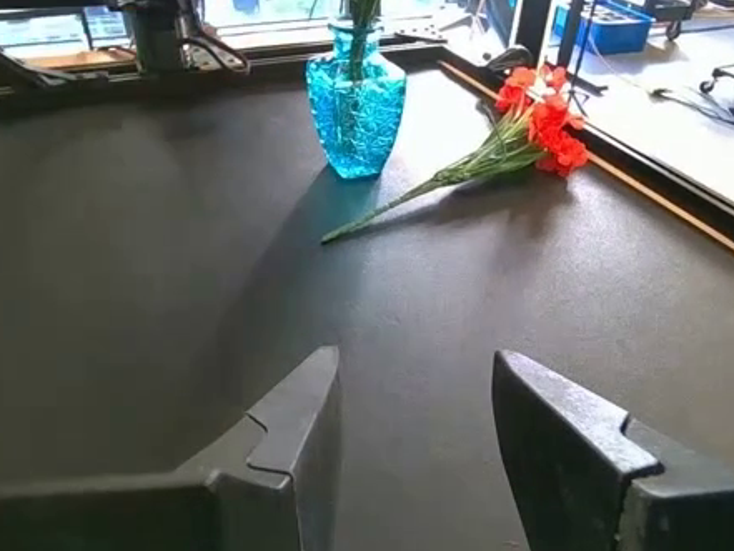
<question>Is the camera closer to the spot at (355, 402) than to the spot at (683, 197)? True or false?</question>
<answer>True.</answer>
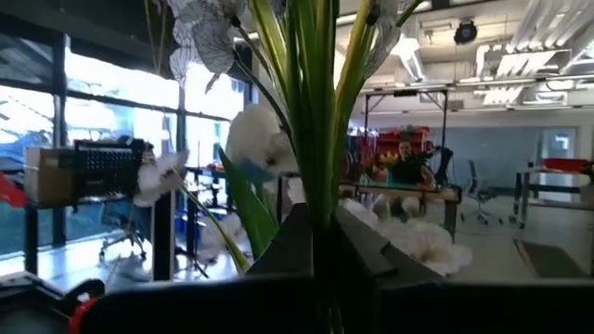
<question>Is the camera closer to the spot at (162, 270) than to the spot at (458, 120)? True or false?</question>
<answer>True.</answer>
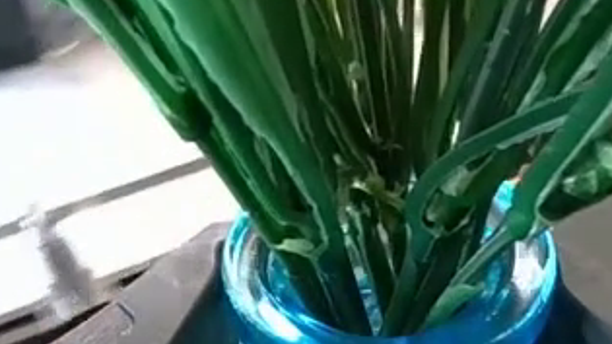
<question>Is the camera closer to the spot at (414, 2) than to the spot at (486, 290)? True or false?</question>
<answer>True.</answer>
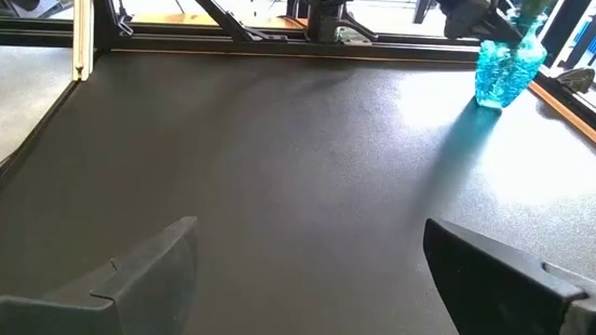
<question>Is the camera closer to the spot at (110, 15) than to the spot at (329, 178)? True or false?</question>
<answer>False.</answer>
